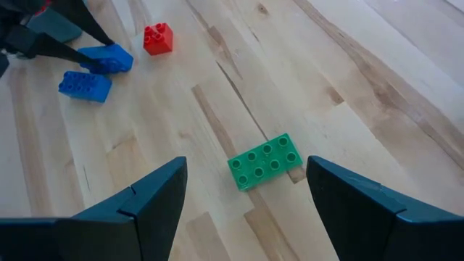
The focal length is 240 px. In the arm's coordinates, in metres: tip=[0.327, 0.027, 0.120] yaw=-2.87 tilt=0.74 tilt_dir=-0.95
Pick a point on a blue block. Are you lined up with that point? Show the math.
Blue block: pixel (85, 86)
Going straight down, the gripper lands at: (283, 189)
Error right in the picture ≈ -0.238 m
Error up in the picture ≈ 0.131 m
Picture right, in the arm's axes = (cos(yaw), sin(yaw)) = (cos(-2.87), sin(-2.87)) = (-0.963, -0.268)
Picture up, in the arm's axes = (-sin(yaw), cos(yaw)) = (0.268, -0.963)
Move = error right × picture right + error up × picture up = -0.238 × (-0.963, -0.268) + 0.131 × (0.268, -0.963) = (0.264, -0.062) m
Target = tip + move = (0.327, 0.027) + (0.264, -0.062) = (0.591, -0.035) m
Distance to move = √(0.264² + (-0.062)²) = 0.271 m
Lined up (within 0.02 m)? 0.271 ≥ 0.02, so no
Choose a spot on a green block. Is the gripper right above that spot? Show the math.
Green block: pixel (258, 165)
Going straight down, the gripper lands at: (283, 189)
Error right in the picture ≈ -0.019 m
Error up in the picture ≈ 0.020 m
Picture right, in the arm's axes = (cos(yaw), sin(yaw)) = (cos(-2.87), sin(-2.87)) = (-0.963, -0.268)
Picture up, in the arm's axes = (-sin(yaw), cos(yaw)) = (0.268, -0.963)
Move = error right × picture right + error up × picture up = -0.019 × (-0.963, -0.268) + 0.020 × (0.268, -0.963) = (0.024, -0.014) m
Target = tip + move = (0.327, 0.027) + (0.024, -0.014) = (0.351, 0.013) m
Distance to move = √(0.024² + (-0.014)²) = 0.028 m
Lined up (within 0.02 m)? 0.028 ≥ 0.02, so no
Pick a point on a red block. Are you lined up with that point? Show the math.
Red block: pixel (158, 32)
Going straight down, the gripper lands at: (283, 189)
Error right in the picture ≈ -0.139 m
Error up in the picture ≈ 0.192 m
Picture right, in the arm's axes = (cos(yaw), sin(yaw)) = (cos(-2.87), sin(-2.87)) = (-0.963, -0.268)
Picture up, in the arm's axes = (-sin(yaw), cos(yaw)) = (0.268, -0.963)
Move = error right × picture right + error up × picture up = -0.139 × (-0.963, -0.268) + 0.192 × (0.268, -0.963) = (0.185, -0.148) m
Target = tip + move = (0.327, 0.027) + (0.185, -0.148) = (0.512, -0.121) m
Distance to move = √(0.185² + (-0.148)²) = 0.237 m
Lined up (within 0.02 m)? 0.237 ≥ 0.02, so no
